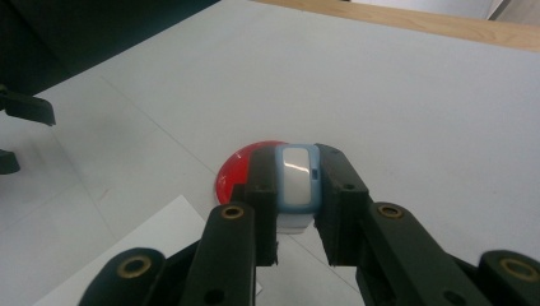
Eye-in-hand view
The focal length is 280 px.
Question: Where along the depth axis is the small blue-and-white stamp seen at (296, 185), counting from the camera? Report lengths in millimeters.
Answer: 88

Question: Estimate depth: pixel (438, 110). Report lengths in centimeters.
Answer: 24.4

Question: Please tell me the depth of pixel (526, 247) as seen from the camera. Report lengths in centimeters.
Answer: 16.0

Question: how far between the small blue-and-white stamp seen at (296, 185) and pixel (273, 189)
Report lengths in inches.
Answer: 0.6

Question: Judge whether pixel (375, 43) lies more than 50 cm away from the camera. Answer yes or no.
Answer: no

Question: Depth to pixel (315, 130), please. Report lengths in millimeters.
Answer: 256

